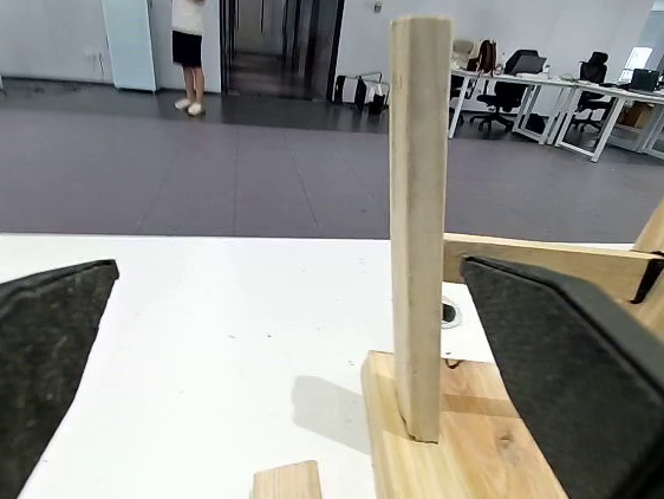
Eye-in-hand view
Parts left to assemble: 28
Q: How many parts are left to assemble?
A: There are 28 parts left to assemble.
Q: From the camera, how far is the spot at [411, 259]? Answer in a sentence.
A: Judging by eye, the spot at [411, 259] is 177 mm from the camera.
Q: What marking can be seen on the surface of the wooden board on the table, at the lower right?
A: The board has natural wood grain with a small dark knot in it.
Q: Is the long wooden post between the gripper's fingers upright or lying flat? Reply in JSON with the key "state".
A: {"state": "upright"}
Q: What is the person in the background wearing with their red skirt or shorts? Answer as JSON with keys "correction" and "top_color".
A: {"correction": "The skirt or shorts are black, not red.", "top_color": "white"}
